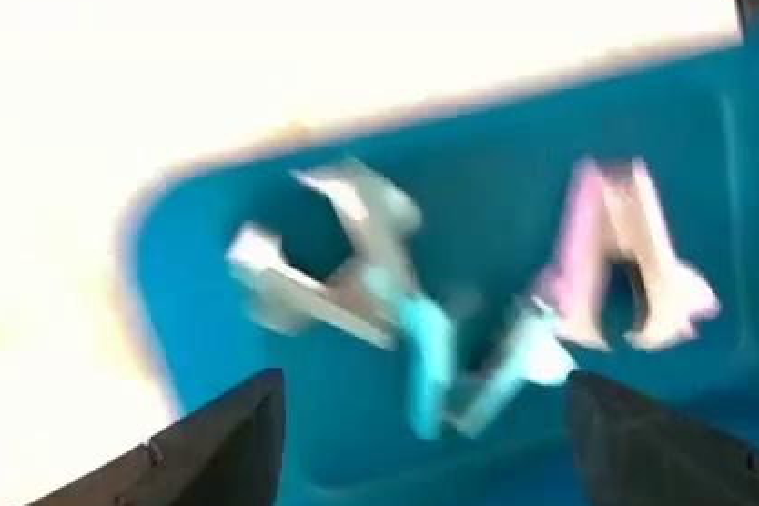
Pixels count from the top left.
If this photo were rotated 90 degrees clockwise, would the pale blue staple remover at [423, 344] end up above or below the pink staple remover at [616, 263]?

above

Would shifting the gripper slightly leftward, as seen by the camera, bring it nearer to the pink staple remover at [616, 263]?

no

Measuring distance in pixels from the image's bottom edge, which of the pink staple remover at [616, 263] or the pale blue staple remover at [423, 344] is farther?

the pink staple remover

